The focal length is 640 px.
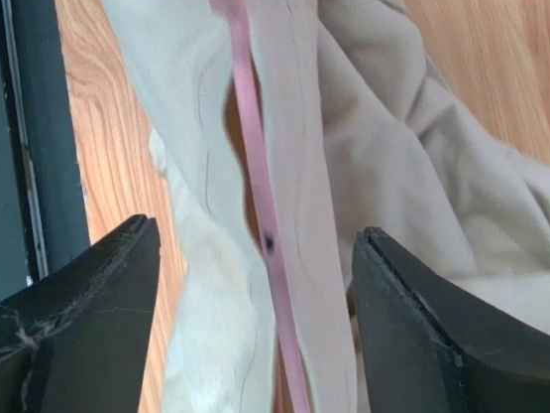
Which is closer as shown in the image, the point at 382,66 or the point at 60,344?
the point at 60,344

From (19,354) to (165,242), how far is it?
290mm

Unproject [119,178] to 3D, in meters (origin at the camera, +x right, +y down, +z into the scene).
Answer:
(-0.090, -0.017, 0.366)

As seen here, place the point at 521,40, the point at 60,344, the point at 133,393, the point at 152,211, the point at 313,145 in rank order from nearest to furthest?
the point at 60,344, the point at 133,393, the point at 313,145, the point at 521,40, the point at 152,211

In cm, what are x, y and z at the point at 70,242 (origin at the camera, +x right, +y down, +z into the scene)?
(-12.1, 2.1, 37.4)

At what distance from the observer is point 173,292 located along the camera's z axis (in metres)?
0.359

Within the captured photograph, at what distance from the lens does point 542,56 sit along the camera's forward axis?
0.333 meters

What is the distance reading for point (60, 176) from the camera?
375 millimetres

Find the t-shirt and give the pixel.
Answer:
(225, 411)

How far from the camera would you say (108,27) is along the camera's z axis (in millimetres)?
366

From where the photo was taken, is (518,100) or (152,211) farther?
(152,211)

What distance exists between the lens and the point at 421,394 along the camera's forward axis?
0.267ft

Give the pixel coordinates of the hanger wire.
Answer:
[261, 203]

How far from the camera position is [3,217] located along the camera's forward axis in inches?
14.79

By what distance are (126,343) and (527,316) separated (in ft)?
0.727

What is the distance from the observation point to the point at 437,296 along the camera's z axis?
10.1 centimetres

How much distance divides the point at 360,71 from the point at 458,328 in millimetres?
227

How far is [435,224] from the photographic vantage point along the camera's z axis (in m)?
0.296

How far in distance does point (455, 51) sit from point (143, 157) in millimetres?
182
